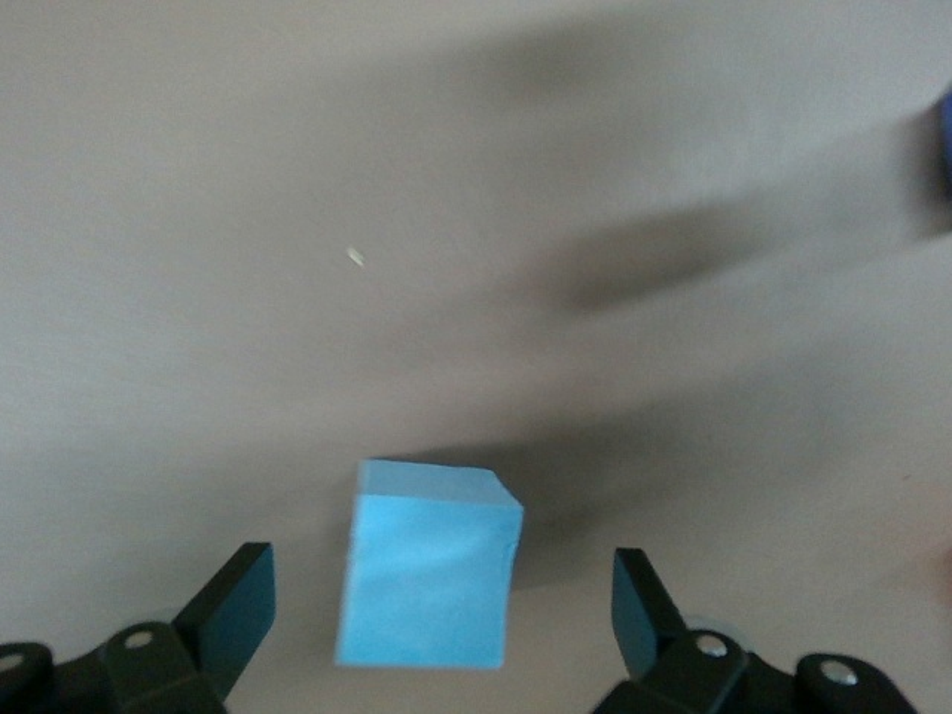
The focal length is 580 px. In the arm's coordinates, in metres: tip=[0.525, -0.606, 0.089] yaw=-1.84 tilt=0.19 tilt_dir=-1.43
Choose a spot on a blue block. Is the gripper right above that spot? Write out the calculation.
Blue block: at (429, 563)
Spot straight below the gripper: (437, 555)
Offset right in the image ≈ -0.002 m
Offset up in the image ≈ -0.003 m
Image right, in the arm's axes = (cos(yaw), sin(yaw)) = (cos(-1.84), sin(-1.84)) = (-0.266, -0.964)
Image up, in the arm's axes = (-sin(yaw), cos(yaw)) = (0.964, -0.266)
Move = offset right × image right + offset up × image up = -0.002 × (-0.266, -0.964) + (-0.003) × (0.964, -0.266) = (-0.002, 0.003) m
New position = tip + move = (0.525, -0.606) + (-0.002, 0.003) = (0.523, -0.603) m
Distance to move = √((-0.002)² + 0.003²) = 0.004 m
Lined up (within 0.02 m)? 0.004 < 0.02, so yes
